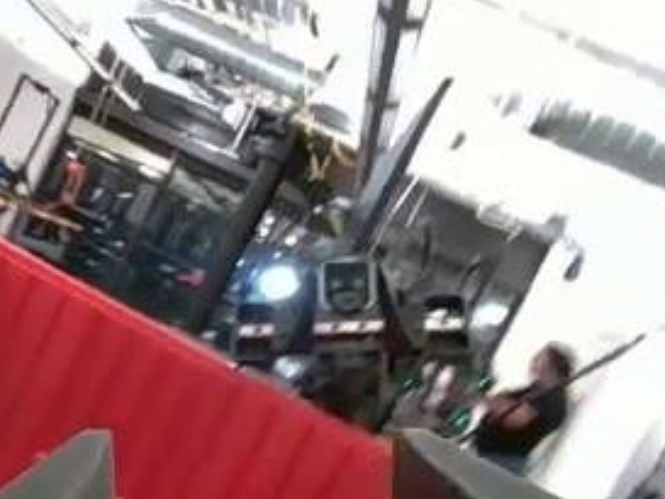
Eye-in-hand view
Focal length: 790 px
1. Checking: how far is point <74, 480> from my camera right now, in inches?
I'd say 3.2 inches.
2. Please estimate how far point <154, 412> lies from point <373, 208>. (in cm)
Around 78.0 centimeters, point to point.
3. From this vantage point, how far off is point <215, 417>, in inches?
Close to 24.1 inches.
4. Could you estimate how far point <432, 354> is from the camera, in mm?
631 millimeters, roughly.
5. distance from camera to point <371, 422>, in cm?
About 63.7 centimeters.
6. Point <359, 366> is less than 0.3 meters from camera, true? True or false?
False.
